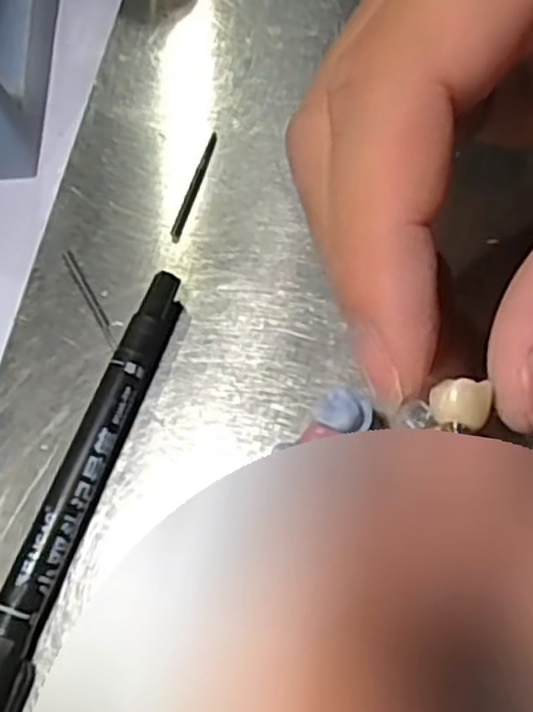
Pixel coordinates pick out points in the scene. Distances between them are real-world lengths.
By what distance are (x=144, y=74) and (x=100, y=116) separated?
0.90 inches

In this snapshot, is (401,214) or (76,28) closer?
(401,214)

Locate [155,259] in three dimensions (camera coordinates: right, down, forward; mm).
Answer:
(-31, -29, 231)

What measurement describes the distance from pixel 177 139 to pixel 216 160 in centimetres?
1.5

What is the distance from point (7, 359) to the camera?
0.226m

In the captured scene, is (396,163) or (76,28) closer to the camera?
(396,163)

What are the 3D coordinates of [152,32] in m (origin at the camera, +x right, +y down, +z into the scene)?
(-0.038, -0.110, 0.266)

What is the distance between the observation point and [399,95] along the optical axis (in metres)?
0.111

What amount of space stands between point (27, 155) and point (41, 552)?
11.6 centimetres

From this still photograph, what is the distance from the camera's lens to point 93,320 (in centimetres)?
22.5

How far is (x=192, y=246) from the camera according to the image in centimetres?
23.2

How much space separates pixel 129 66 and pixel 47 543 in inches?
6.04

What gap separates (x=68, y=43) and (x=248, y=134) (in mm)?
74

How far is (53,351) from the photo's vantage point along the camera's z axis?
22.4 centimetres

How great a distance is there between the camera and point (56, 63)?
0.265m

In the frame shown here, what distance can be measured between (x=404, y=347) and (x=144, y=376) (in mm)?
106

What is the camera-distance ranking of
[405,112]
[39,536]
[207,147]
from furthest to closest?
1. [207,147]
2. [39,536]
3. [405,112]

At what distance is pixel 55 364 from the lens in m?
0.223

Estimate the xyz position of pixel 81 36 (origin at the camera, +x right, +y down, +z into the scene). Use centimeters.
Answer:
(-6.2, -10.9, 26.7)

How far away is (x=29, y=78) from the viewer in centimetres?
25.4

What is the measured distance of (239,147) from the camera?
243 millimetres

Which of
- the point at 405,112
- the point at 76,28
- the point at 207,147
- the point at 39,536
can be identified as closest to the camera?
the point at 405,112

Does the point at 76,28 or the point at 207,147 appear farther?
the point at 76,28
